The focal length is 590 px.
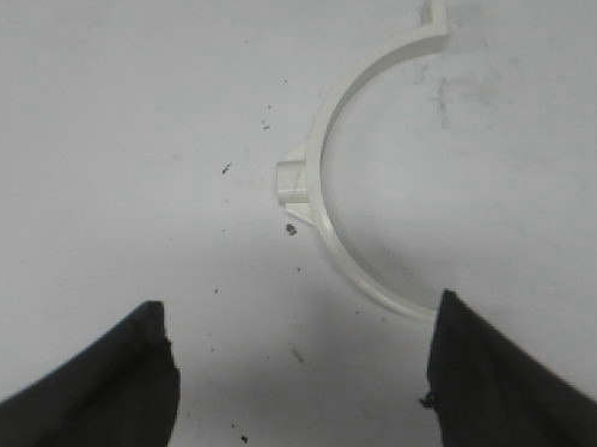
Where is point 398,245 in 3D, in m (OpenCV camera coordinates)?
(0.042, 0.009, 0.242)

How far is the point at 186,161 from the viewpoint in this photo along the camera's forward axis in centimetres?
25.0

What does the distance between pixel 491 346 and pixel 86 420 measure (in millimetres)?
64

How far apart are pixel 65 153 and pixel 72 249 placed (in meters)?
0.041

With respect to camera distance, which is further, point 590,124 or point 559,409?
point 590,124

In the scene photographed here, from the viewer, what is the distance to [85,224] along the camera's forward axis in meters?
0.248

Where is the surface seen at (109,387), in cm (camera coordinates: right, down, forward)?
(-2.8, 2.5, 8.9)

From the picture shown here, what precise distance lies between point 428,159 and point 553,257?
0.211 ft

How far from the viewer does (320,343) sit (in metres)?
0.239

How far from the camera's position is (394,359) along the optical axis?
0.237 metres

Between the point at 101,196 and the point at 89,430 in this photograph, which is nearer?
the point at 89,430

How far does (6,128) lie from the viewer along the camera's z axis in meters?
0.254

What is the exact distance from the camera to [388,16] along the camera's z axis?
25.4cm

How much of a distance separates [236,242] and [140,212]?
0.139ft

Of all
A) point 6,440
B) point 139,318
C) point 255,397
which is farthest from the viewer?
point 255,397

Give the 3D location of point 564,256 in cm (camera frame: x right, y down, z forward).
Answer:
(10.8, 1.3, 23.9)

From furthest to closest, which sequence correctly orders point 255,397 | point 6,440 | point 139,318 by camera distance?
point 255,397
point 139,318
point 6,440

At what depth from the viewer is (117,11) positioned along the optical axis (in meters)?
0.259

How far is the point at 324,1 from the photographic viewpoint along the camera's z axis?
0.839 ft

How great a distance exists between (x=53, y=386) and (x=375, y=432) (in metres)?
0.172

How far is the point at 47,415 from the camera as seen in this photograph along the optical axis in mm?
78

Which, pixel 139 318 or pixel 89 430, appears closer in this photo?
pixel 89 430

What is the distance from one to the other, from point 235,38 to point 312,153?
6.3 centimetres
